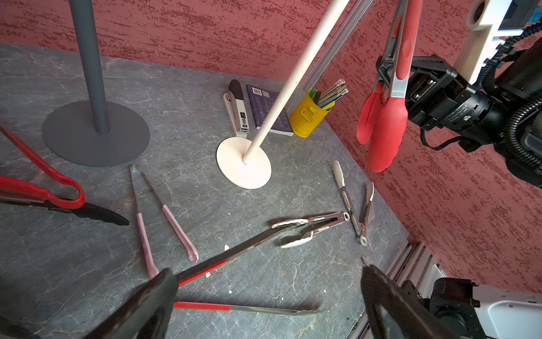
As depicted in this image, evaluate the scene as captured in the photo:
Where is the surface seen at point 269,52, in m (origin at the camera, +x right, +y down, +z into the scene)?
(0.002, -0.370, 0.650)

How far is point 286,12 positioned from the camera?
0.56 m

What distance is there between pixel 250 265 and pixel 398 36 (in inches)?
14.74

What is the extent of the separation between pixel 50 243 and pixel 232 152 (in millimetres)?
311

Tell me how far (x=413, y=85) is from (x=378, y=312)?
30.1cm

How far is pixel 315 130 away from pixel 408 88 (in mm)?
429

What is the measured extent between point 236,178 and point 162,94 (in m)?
0.26

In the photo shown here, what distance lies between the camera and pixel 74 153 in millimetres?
293

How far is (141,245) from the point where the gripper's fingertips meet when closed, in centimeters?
26.6

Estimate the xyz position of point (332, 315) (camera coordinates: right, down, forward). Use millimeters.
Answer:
(122, 263, 363)

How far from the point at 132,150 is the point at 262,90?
1.484 feet

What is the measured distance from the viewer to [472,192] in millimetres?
548

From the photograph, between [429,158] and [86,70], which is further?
[429,158]

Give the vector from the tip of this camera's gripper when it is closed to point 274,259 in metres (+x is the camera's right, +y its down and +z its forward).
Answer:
(0.011, 0.115, 0.271)

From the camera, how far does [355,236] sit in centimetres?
51.5

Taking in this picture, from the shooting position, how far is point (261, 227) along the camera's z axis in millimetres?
389

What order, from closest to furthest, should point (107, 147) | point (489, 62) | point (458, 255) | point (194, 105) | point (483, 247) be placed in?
point (489, 62) < point (107, 147) < point (194, 105) < point (483, 247) < point (458, 255)

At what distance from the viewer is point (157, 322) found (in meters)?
0.08

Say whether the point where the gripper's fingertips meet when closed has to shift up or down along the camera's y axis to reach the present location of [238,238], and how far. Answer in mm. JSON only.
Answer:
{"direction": "down", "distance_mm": 71}

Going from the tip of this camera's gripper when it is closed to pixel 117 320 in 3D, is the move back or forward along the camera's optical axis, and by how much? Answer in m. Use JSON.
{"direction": "back", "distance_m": 0.032}

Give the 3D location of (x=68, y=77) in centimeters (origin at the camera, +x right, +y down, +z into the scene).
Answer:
(-37.9, -16.0, 35.9)

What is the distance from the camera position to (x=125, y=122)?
36.1 cm

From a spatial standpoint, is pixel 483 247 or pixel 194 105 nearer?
pixel 194 105

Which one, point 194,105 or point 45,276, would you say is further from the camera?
point 194,105

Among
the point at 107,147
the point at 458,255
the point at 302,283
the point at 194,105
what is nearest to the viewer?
the point at 107,147

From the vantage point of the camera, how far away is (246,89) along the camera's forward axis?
0.63 m

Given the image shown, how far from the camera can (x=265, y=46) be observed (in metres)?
0.62
